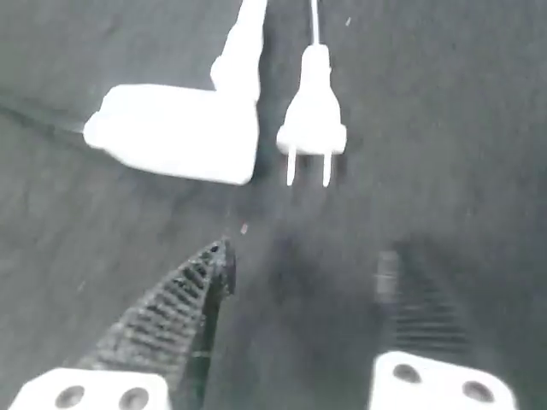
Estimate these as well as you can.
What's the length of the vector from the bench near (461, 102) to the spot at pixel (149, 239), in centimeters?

Somewhere around 12.9cm.

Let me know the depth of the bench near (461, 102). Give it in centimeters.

Estimated at 14.8cm.

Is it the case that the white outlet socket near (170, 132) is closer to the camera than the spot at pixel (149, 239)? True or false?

true

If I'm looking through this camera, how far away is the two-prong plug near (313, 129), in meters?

That's 0.137m.

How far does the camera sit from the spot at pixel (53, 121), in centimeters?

15.3cm or so.

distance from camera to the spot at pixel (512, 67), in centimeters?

That's 14.8cm.

